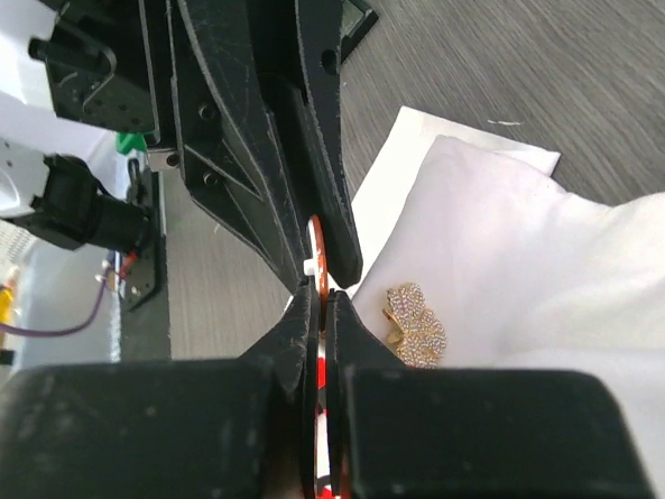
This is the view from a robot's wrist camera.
Operator: Tell me the distance between the camera and pixel (594, 47). Give it in cm. Tell me briefly.
Robot: 24.3 centimeters.
Operator: What's the distance from my viewpoint to pixel (130, 398) (cm)? Tell me briefly.
Robot: The depth is 3.3 centimeters.
Operator: How far back from the lens is pixel (664, 242) (cm)? Tell me briefly.
Robot: About 19.2 centimeters from the camera.
Operator: Using depth, how far is pixel (534, 222) from pixel (425, 91) (cm)? Tell me briefly.
Robot: Best guess: 13.5 centimeters.
Operator: Pixel (288, 256) and pixel (118, 58): which is further from the camera? Tell me briefly.
Robot: Pixel (118, 58) sits farther back.
Operator: What's the extra depth of pixel (425, 91) beyond pixel (534, 222) (cm)? Tell me briefly.
Robot: Roughly 8.1 centimeters farther from the camera.
